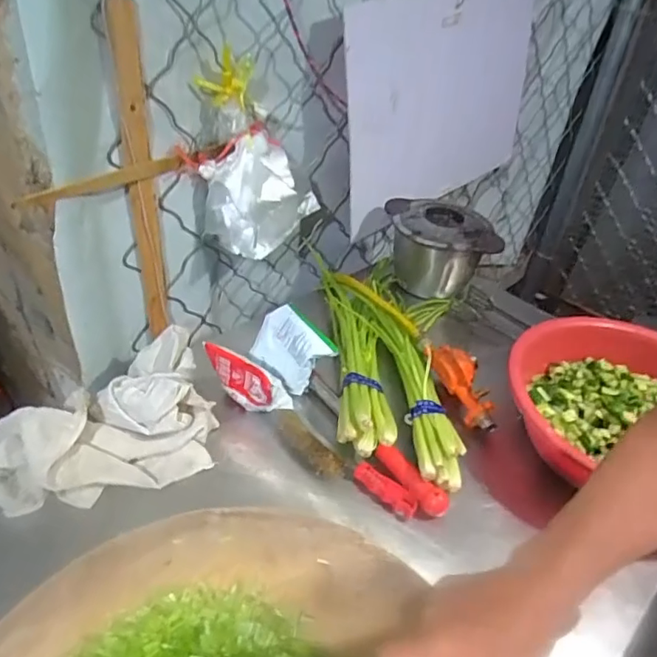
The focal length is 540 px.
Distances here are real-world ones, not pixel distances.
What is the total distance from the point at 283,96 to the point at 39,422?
2.286ft

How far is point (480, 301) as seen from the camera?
3.288ft

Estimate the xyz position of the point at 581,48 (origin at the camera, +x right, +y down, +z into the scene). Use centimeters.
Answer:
(58.7, -65.1, 125.5)

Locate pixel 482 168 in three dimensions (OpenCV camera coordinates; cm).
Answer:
(65.0, -67.5, 228.5)

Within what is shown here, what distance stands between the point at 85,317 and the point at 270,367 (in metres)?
0.320

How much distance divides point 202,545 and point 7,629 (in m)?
0.171

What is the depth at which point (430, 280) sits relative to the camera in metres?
1.018

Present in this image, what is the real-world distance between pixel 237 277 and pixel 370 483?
21.37 inches

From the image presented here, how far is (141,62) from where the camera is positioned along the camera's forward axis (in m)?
0.760

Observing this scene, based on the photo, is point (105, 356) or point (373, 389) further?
point (105, 356)

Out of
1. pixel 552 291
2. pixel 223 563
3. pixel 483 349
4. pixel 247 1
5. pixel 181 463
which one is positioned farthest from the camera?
pixel 552 291

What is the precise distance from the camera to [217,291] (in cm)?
107.1

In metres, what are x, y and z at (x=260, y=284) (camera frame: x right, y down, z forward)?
(-0.150, -0.097, 1.198)

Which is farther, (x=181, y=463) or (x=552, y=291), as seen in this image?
(x=552, y=291)

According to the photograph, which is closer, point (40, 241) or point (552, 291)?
point (40, 241)

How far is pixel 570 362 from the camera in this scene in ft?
2.753

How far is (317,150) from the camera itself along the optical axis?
1092mm

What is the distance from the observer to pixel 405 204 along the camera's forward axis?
101.6 cm

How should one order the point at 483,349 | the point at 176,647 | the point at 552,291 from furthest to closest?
the point at 552,291
the point at 483,349
the point at 176,647

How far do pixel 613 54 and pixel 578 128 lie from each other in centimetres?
20.6

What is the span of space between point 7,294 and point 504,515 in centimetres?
94.6

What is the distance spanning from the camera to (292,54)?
0.894m

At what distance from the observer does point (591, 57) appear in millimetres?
1285
